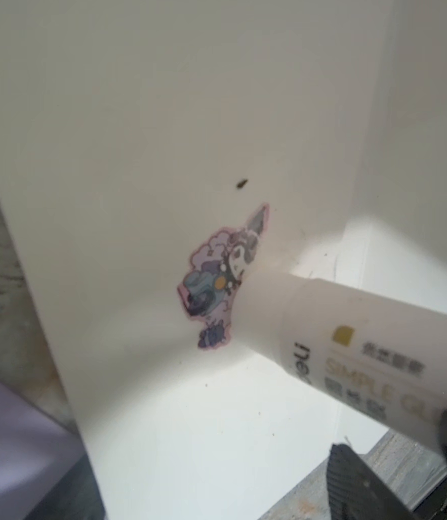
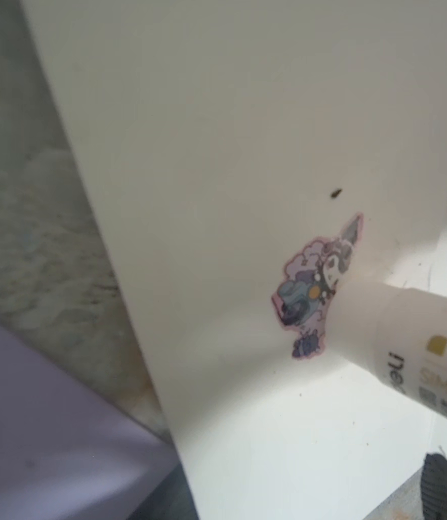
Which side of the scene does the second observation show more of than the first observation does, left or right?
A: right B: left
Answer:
B
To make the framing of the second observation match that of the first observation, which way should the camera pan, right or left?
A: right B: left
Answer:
A
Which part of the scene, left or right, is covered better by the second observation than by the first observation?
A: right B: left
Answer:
B
